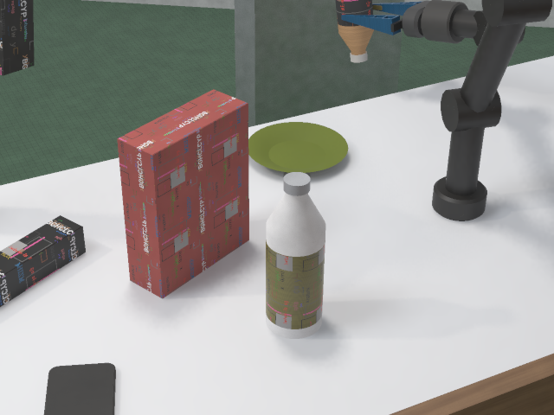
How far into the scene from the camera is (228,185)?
1.300 metres

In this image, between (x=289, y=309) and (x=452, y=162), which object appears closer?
(x=289, y=309)

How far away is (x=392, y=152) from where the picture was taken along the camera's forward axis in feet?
5.202

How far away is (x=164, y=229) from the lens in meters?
1.231

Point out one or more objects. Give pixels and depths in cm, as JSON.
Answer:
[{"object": "box", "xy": [185, 190], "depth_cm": 123.5}, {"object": "bottle", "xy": [294, 262], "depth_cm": 115.5}]

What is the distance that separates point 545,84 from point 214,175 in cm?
77.3

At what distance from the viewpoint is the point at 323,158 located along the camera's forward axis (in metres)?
1.561

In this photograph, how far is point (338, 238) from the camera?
1.392m

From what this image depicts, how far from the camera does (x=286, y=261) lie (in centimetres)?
115.6

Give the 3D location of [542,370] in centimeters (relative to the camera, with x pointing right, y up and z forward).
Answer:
(21.2, -13.0, 81.7)

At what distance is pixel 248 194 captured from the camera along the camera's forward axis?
4.406 ft

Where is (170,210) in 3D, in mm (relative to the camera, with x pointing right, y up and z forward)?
(-127, -4, 1227)

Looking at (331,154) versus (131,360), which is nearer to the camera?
(131,360)

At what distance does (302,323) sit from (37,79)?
2822mm

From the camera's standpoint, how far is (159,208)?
1208 millimetres

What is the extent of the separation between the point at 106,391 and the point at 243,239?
1.067 ft

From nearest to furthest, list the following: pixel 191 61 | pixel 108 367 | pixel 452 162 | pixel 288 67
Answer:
pixel 108 367, pixel 452 162, pixel 288 67, pixel 191 61

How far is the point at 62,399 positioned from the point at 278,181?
0.520 m
